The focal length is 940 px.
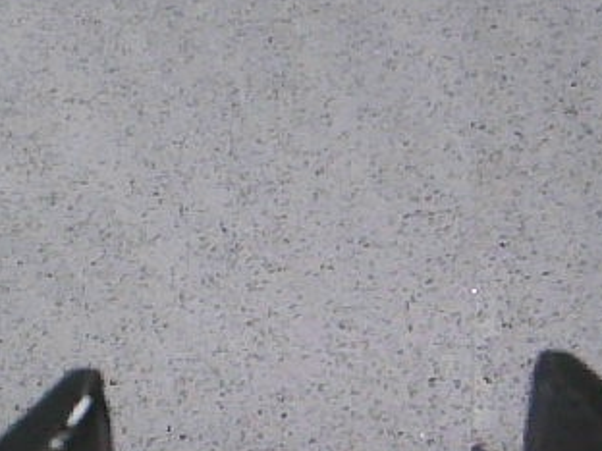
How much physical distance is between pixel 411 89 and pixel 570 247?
0.113 m

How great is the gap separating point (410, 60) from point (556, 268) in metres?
0.133

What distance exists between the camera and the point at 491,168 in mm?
419

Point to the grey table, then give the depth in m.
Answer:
[342,116], 0.455 m

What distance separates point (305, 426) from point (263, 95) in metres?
0.173

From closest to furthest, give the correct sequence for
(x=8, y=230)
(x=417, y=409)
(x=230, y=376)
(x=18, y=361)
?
1. (x=417, y=409)
2. (x=230, y=376)
3. (x=18, y=361)
4. (x=8, y=230)

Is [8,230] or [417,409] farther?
[8,230]

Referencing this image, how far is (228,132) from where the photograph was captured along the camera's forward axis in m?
0.471

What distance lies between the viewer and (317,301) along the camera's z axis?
0.411 meters

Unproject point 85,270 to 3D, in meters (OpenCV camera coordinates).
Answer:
(-0.102, 0.021, 0.453)

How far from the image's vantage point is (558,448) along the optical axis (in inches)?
4.21

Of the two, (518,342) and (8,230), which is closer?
(518,342)

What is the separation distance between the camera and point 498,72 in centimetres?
44.3

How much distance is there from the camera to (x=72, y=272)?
0.455 metres

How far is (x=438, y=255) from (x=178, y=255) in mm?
122

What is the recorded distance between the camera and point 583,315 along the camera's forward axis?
0.375 m

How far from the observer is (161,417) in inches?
15.98

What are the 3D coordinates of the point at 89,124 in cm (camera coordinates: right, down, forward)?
(-11.1, -5.3, 49.8)
